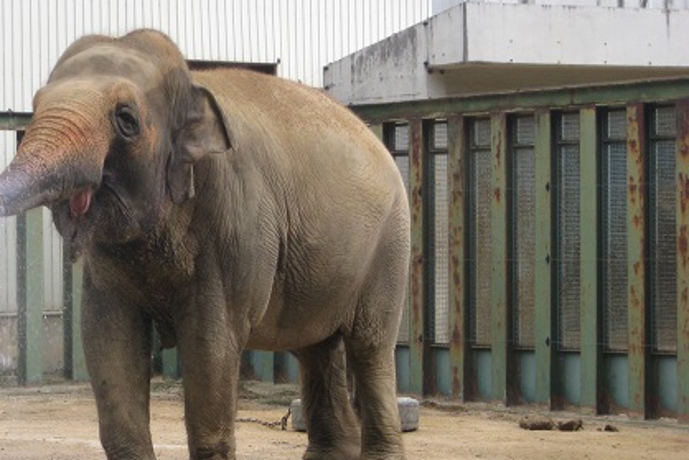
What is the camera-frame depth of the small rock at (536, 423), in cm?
1279.7
